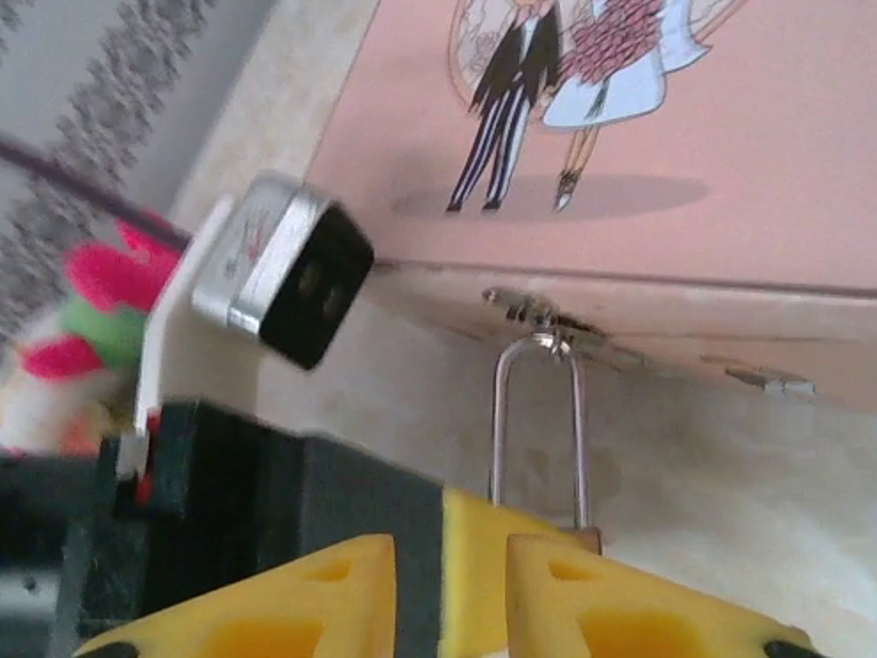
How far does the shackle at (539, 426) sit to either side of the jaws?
Should be 0.033 metres to the right.

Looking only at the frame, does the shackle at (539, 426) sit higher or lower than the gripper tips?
The shackle at (539, 426) is higher in the frame.

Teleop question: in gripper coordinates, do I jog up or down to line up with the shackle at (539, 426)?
The gripper should go down.

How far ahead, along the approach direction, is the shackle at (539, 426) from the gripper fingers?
Close to 0.139 metres.

